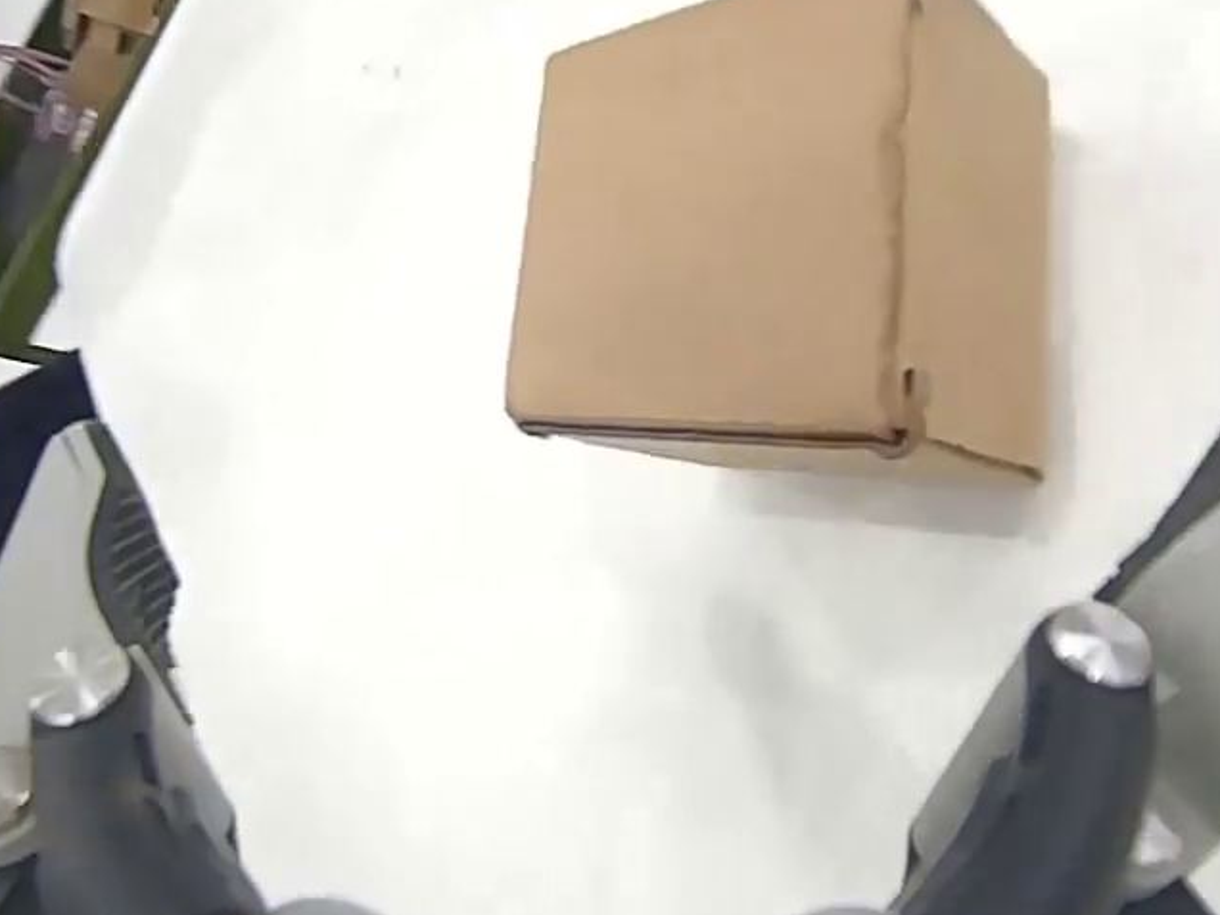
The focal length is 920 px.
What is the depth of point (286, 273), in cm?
39.5
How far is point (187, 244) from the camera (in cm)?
45.8
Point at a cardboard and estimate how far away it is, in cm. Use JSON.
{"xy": [791, 192], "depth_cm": 14.7}
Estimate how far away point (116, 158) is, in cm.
53.8
